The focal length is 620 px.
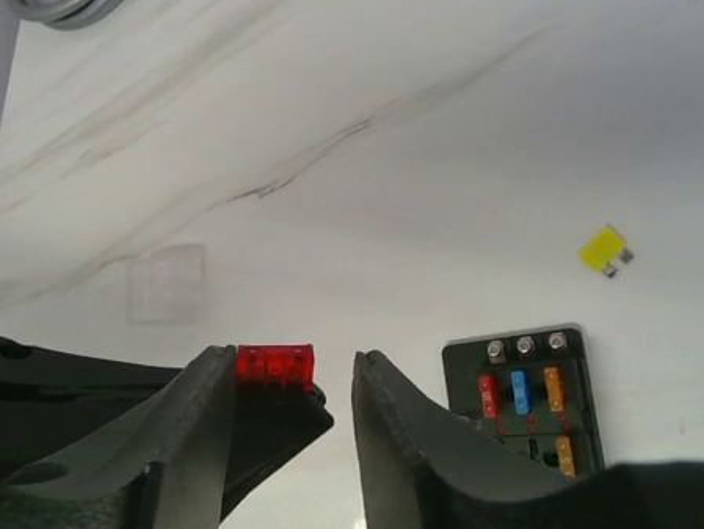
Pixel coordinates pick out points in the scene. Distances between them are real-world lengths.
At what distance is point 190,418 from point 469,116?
287 millimetres

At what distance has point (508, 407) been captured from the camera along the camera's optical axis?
11.50 inches

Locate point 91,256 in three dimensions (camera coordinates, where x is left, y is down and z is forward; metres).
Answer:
(0.225, -0.007, 0.516)

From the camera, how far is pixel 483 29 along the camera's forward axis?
1.141 ft

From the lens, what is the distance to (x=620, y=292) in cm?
29.5

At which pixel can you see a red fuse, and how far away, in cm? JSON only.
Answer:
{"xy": [275, 364], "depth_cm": 15.0}

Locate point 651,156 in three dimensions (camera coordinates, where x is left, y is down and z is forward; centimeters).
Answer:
(-13.8, -5.0, 29.6)

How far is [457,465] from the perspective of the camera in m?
0.08

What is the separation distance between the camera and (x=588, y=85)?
31.5 centimetres

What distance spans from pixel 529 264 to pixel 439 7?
0.525 ft

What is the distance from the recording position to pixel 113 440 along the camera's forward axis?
0.08 meters

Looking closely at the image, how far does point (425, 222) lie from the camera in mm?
352

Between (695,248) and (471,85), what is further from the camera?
(471,85)

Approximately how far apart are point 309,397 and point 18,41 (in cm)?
64.5

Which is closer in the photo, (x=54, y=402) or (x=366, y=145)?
(x=54, y=402)

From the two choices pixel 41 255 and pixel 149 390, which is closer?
pixel 149 390

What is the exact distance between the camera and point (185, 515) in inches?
3.36

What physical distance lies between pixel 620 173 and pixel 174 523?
28.1cm
